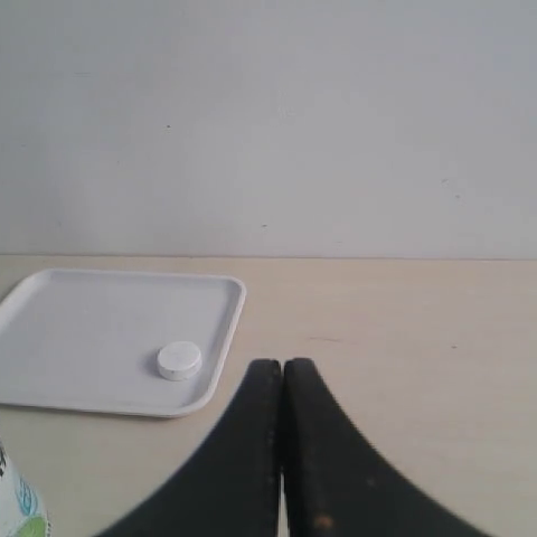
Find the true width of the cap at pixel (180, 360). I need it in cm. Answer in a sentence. From the image, the width of the cap at pixel (180, 360) is estimated at 4.2cm.
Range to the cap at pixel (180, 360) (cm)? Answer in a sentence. The camera is separated from the cap at pixel (180, 360) by 50.3cm.
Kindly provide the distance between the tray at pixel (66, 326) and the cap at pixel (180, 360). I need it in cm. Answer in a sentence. The cap at pixel (180, 360) lies at a distance from the tray at pixel (66, 326) of about 14.9cm.
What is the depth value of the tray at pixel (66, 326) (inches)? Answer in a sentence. From the viewpoint of this photo, the tray at pixel (66, 326) is 22.6in away.
